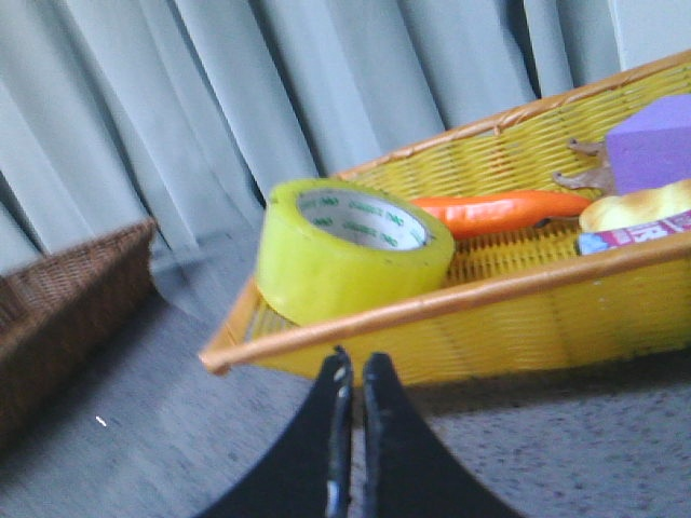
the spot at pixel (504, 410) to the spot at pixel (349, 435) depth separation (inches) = 5.9
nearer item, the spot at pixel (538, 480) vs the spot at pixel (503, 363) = spot at pixel (538, 480)
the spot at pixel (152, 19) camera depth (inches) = 23.0
